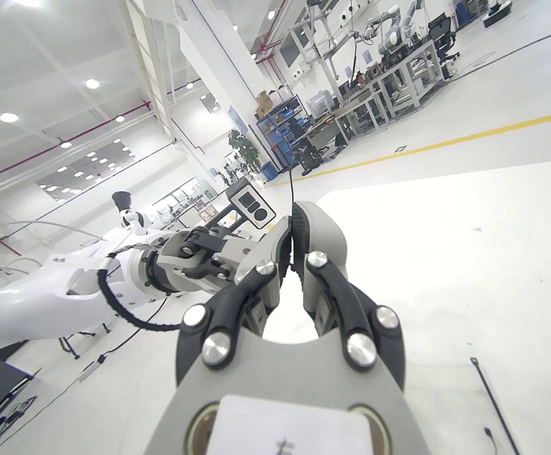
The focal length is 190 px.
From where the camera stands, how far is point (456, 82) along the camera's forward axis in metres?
3.174

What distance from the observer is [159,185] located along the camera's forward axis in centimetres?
612.9

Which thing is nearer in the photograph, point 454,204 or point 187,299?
point 454,204

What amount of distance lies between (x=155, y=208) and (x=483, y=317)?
7284 millimetres

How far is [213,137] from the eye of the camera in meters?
6.431

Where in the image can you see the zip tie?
(292, 189)

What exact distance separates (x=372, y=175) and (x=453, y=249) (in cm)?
224.8

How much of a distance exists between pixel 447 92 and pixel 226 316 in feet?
14.257

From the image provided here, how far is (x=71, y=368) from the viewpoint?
282.5 cm

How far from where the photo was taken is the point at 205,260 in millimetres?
190

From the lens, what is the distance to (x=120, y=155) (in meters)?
5.958

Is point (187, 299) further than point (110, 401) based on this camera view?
Yes

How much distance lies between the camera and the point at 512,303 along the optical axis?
21.7 centimetres

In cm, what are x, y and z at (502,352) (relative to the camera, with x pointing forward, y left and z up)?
(19.2, -21.2, -14.0)

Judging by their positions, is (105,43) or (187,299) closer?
(187,299)

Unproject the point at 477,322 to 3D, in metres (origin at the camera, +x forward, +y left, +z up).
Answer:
(0.222, -0.214, -0.126)

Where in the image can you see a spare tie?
(489, 397)

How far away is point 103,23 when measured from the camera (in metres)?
3.840

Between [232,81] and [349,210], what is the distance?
15.992 ft
